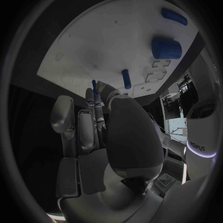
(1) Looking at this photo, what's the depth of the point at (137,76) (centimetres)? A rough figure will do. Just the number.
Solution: 18
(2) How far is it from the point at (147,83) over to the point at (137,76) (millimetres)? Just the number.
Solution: 66
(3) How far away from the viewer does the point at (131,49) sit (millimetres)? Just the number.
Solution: 85
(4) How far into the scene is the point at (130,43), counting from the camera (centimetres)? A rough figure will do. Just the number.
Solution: 7
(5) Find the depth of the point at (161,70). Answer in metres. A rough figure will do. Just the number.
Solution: 0.12
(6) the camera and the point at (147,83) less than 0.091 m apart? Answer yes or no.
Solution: no
